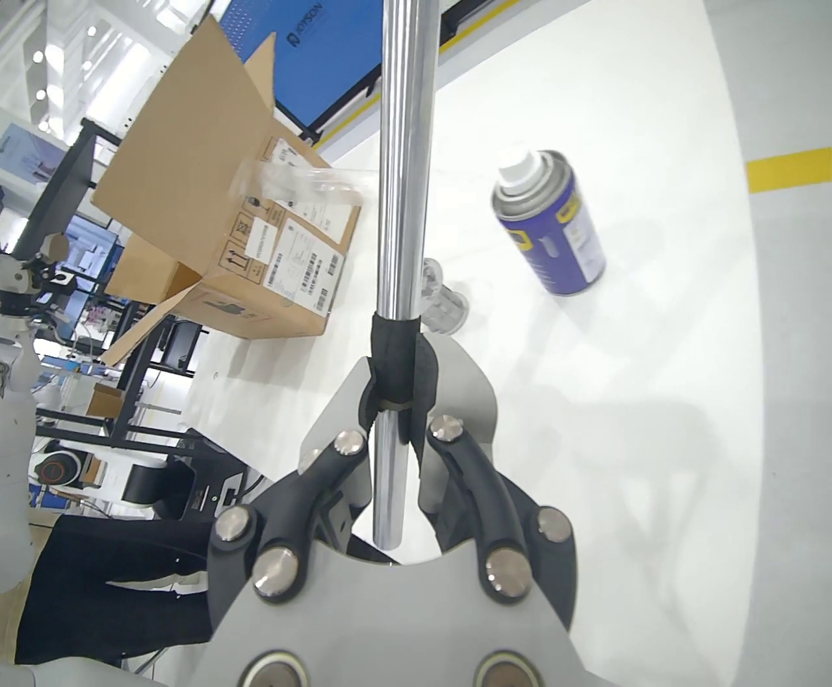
The metal rod near x=411, y=22 is at a depth of 73 mm.
The width across the spray can near x=535, y=199 works out to 43 mm.
Comparing the box near x=226, y=258 and the spray can near x=535, y=199, the more distant object is the box.
